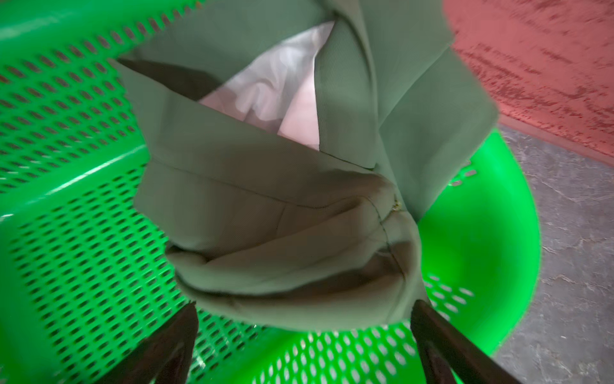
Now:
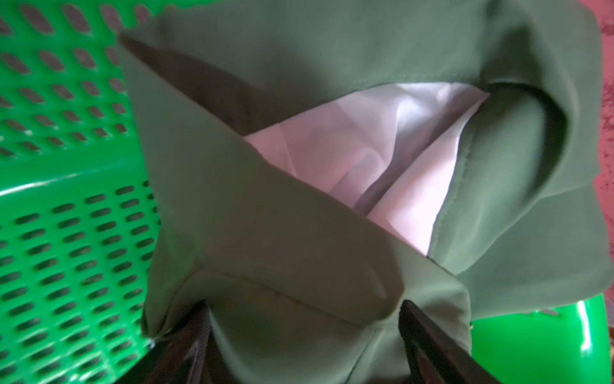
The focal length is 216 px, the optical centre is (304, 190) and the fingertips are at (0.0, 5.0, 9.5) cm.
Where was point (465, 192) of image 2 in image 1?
[327, 93]
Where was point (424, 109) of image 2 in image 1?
[302, 50]
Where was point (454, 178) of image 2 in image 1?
[316, 85]
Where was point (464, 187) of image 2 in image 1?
[325, 89]
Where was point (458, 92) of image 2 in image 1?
[322, 31]
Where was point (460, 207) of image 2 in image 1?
[331, 105]
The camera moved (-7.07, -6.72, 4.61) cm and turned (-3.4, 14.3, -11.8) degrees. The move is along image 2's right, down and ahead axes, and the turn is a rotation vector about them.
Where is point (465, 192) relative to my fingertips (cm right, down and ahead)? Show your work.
Match in image 1: (327, 93)
Lens distortion: small
With the camera's turn undone = (327, 93) rotated by (3.4, -14.3, 11.8) degrees = (294, 79)
Shift in x = 294 - 465 = -171 px
Pixels from centre = 294 - 304 = -10 px
Depth = (focal length · move right - pixels from centre · move ahead) / shift = (216 · (-7.07) - (-10) · 4.61) / (-171) = (-1527.12 - (-46.1)) / (-171) = -1481.02 / (-171) = 8.7 cm
Right of the camera = (x - centre x) · depth / focal length = (465 - 304) · 8.7 / 216 = 6.5 cm
Down from the camera = (y - centre y) · depth / focal length = (192 - 190) · 8.7 / 216 = 0.1 cm
Offset = (right, down, depth) - fingertips = (6.5, 0.1, 8.7) - (0.0, 5.0, 9.5) = (6.5, -4.9, -0.8) cm
Between the fingers? no
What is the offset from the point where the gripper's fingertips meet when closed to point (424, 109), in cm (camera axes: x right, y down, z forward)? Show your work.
Match in image 1: (302, 50)
Lens distortion: small
With the camera's turn undone = (302, 50) rotated by (3.4, -14.3, 11.8) degrees = (278, 25)
Shift in x = 278 - 424 = -146 px
Pixels from centre = 278 - 304 = -26 px
Depth = (focal length · move right - pixels from centre · move ahead) / shift = (216 · (-7.07) - (-26) · 4.61) / (-146) = (-1527.12 - (-119.86)) / (-146) = -1407.26 / (-146) = 9.6 cm
Right of the camera ≈ 5.4 cm
Down from the camera ≈ -3.4 cm
Offset = (right, down, depth) - fingertips = (5.4, -3.4, 9.6) - (0.0, 5.0, 9.5) = (5.4, -8.4, 0.1) cm
Between the fingers? no
